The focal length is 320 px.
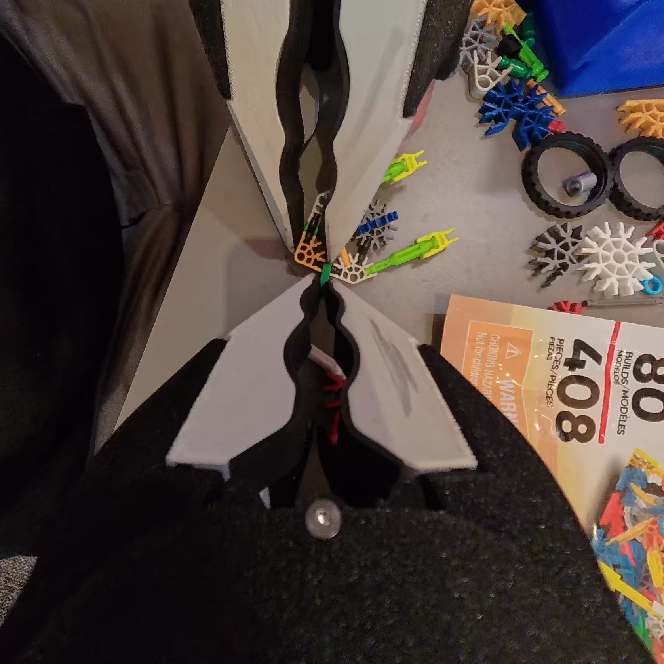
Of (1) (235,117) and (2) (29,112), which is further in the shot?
(2) (29,112)

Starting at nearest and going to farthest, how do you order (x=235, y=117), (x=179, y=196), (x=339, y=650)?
1. (x=339, y=650)
2. (x=235, y=117)
3. (x=179, y=196)

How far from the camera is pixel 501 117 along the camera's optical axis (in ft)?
0.530

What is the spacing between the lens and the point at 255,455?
0.066m

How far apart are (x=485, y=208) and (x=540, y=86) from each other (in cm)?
7.7

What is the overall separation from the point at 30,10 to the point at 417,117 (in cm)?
31.8

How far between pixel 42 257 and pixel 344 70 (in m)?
0.163

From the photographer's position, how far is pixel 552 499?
0.061 m

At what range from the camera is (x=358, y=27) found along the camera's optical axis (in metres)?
0.089

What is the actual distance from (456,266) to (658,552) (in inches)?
6.21

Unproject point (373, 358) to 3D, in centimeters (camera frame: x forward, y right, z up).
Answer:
(9.1, 1.2, -0.7)

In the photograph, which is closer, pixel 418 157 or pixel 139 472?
pixel 139 472

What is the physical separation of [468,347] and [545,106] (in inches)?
5.51

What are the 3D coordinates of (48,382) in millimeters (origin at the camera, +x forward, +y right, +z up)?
(153, -137, -24)

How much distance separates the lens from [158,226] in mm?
232

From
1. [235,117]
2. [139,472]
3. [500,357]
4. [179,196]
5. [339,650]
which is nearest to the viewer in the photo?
[339,650]

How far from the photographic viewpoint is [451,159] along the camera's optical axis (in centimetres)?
16.4

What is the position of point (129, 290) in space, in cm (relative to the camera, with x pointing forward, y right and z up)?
(22.1, -14.3, 3.0)

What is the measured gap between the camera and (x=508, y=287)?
0.160 meters

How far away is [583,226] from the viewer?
0.524 feet

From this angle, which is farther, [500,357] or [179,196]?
[179,196]

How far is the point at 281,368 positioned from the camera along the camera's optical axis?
0.086 meters

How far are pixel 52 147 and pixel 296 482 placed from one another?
219 mm
